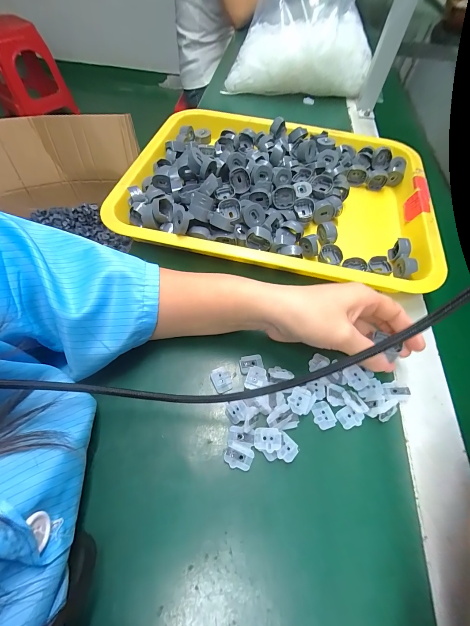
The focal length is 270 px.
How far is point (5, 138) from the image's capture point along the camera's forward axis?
2.997 feet

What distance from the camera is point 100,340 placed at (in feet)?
0.686

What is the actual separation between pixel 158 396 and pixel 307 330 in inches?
4.68

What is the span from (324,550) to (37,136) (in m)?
1.312

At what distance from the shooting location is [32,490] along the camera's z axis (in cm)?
14.6

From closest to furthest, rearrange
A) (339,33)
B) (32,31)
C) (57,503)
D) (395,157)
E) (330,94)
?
(57,503), (395,157), (339,33), (330,94), (32,31)

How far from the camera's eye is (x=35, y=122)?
0.901m

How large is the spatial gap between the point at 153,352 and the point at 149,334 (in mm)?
30

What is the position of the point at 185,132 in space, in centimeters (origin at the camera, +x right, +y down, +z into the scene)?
(-7.8, -28.6, 42.5)

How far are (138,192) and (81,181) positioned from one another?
3.068 feet

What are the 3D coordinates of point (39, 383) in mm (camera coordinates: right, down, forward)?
(-123, 44, 168)

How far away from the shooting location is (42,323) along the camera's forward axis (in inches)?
8.42

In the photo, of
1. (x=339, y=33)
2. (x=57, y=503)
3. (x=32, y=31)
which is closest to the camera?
(x=57, y=503)

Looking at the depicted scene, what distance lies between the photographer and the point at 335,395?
0.230 metres

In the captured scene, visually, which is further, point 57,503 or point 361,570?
point 361,570

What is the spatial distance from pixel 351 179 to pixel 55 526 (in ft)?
1.596

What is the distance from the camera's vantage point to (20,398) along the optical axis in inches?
7.02

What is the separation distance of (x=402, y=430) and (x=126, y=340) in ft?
0.790

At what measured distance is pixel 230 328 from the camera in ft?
0.777

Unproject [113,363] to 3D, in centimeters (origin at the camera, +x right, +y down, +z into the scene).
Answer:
(-10.5, 4.4, 23.2)

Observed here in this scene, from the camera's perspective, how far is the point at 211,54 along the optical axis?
902mm

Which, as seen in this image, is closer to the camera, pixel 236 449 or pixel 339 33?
pixel 236 449

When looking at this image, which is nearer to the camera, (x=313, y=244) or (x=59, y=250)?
(x=59, y=250)
